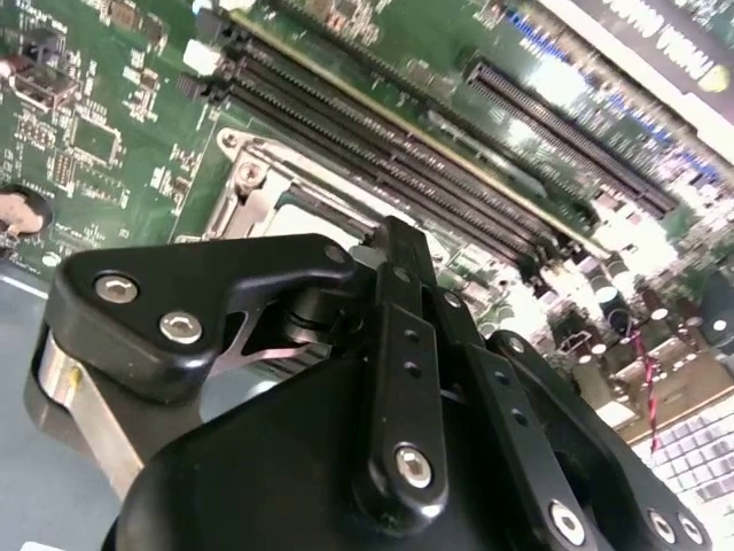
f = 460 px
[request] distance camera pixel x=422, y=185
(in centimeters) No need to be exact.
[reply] Close to 17 cm.
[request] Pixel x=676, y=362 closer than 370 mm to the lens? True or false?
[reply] true
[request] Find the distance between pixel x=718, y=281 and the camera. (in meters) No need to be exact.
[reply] Looks like 0.18 m.
